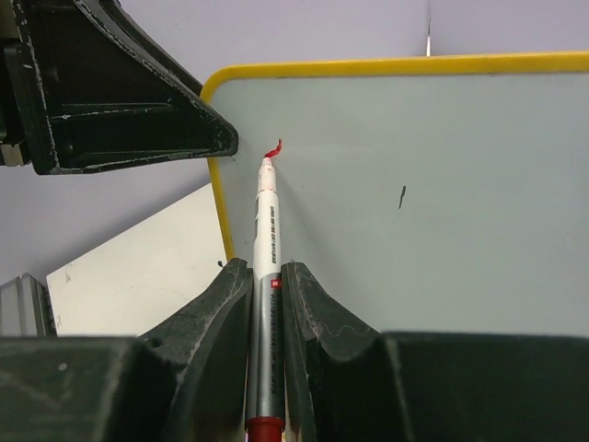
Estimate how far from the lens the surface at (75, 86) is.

Maybe 155 mm.

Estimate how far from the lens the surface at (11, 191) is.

Maybe 472 mm.

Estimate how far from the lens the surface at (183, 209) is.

Maybe 577 mm.

